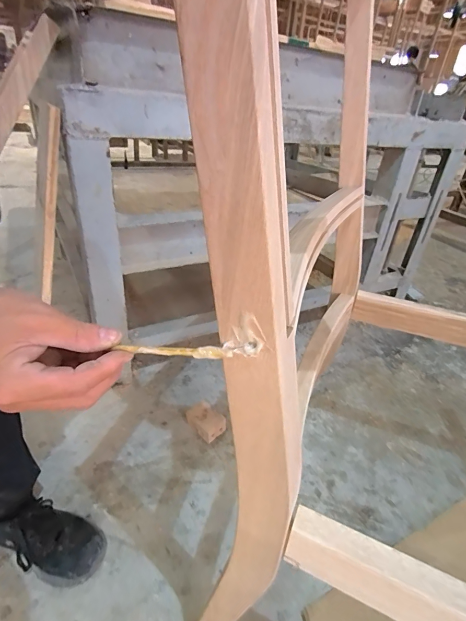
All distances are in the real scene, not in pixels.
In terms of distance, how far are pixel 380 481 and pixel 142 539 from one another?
0.531 metres

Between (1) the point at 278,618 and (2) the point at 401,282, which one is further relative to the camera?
(2) the point at 401,282

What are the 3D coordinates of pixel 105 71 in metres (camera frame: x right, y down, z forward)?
(-0.236, -0.443, 0.649)

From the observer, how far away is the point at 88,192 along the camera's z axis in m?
0.685

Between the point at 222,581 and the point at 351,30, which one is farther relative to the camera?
the point at 351,30

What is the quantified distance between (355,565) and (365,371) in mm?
909

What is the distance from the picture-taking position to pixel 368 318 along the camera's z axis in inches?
26.88

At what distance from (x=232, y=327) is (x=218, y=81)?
125 millimetres

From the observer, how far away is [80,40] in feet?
1.945

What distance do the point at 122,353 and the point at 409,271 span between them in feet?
4.725

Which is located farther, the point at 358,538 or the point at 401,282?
the point at 401,282

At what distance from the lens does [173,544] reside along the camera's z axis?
2.165 feet

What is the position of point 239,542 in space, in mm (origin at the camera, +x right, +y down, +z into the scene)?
(6, 216, 326)

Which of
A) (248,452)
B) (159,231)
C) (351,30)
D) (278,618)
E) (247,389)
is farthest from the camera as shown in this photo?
(159,231)

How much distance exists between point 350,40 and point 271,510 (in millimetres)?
594

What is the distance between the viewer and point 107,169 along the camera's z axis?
2.282 ft

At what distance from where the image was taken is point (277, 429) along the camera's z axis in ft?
0.775

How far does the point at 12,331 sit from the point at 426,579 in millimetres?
344

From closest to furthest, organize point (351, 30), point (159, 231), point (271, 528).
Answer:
point (271, 528), point (351, 30), point (159, 231)

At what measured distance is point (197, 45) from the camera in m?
0.148

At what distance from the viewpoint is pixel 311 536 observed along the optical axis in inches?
11.35

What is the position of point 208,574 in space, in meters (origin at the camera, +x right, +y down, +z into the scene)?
(-0.043, 0.472, 0.625)

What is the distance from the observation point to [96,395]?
0.802ft
